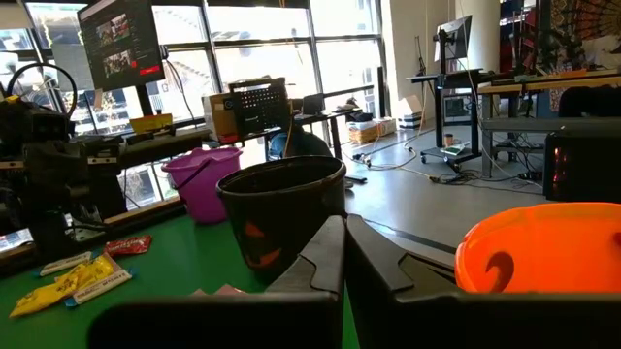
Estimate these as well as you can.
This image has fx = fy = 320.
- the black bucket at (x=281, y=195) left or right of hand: Left.
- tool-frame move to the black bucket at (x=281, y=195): 5.0 cm left / 8.9 cm down / 22.6 cm forward.
